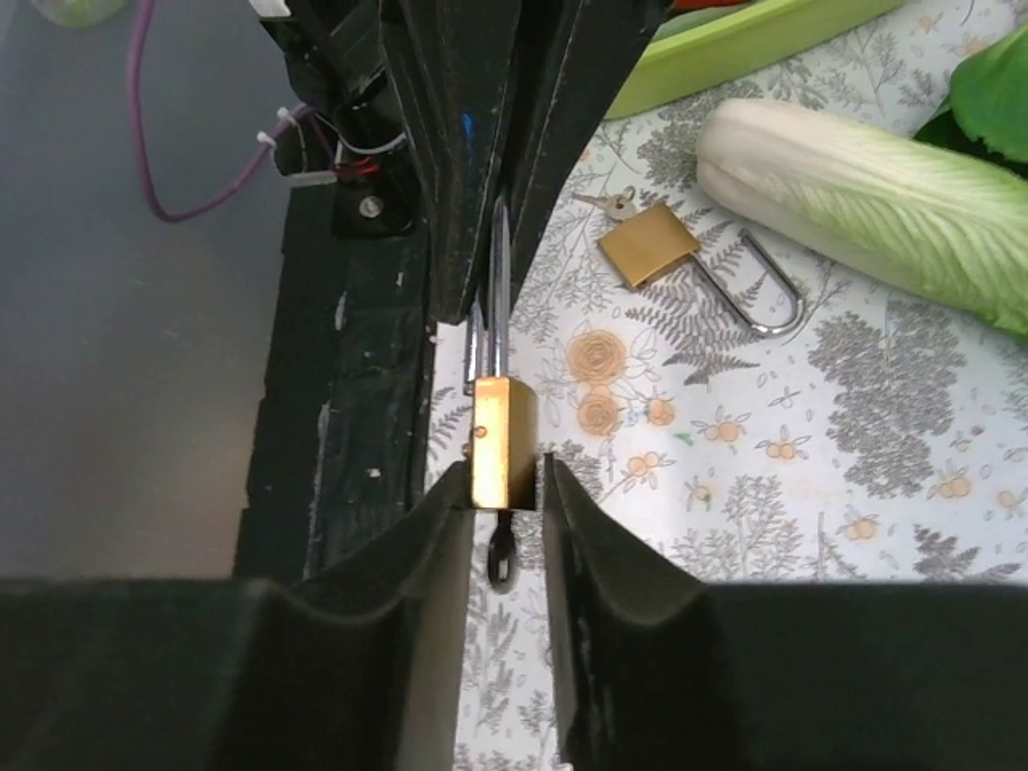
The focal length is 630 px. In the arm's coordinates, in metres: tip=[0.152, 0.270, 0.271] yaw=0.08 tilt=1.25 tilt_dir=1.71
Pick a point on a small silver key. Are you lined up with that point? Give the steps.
Small silver key: at (619, 208)
Where the gripper would land if lowered vertically: (508, 473)
Error right in the image ≈ 0.038 m
Error up in the image ≈ 0.259 m
Image right, in the arm's axes = (cos(yaw), sin(yaw)) = (cos(0.08), sin(0.08)) = (0.997, 0.080)
Image up, in the arm's axes = (-sin(yaw), cos(yaw)) = (-0.080, 0.997)
Move = error right × image right + error up × image up = 0.038 × (0.997, 0.080) + 0.259 × (-0.080, 0.997) = (0.017, 0.261) m
New position = tip + move = (0.152, 0.270) + (0.017, 0.261) = (0.169, 0.531) m
Length of the move = √(0.017² + 0.261²) = 0.262 m
Lined up (within 0.02 m)? 0.262 ≥ 0.02, so no
